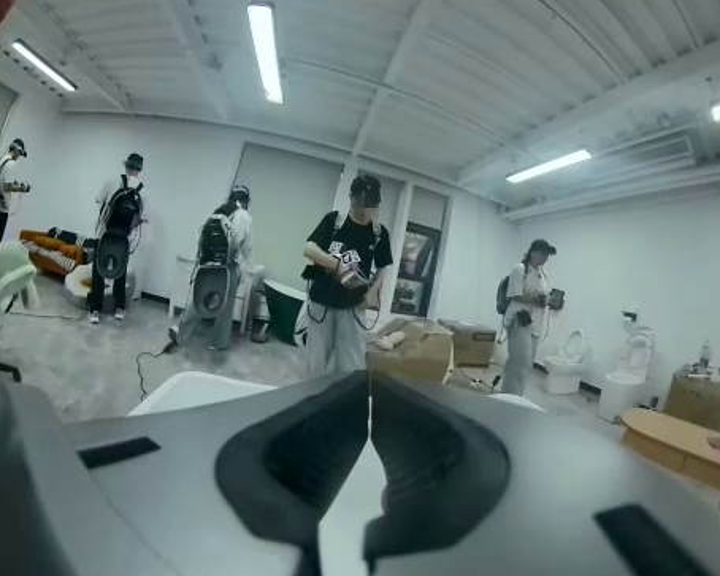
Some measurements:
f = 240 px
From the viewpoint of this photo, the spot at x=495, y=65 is 4.2 feet away.
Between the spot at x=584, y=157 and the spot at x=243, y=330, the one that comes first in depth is the spot at x=584, y=157.
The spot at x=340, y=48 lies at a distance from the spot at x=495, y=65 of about 4.4 feet.
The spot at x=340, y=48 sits 4.8 feet from the camera.
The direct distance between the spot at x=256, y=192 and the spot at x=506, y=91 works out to 10.9 feet.
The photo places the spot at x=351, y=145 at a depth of 9.9 feet.
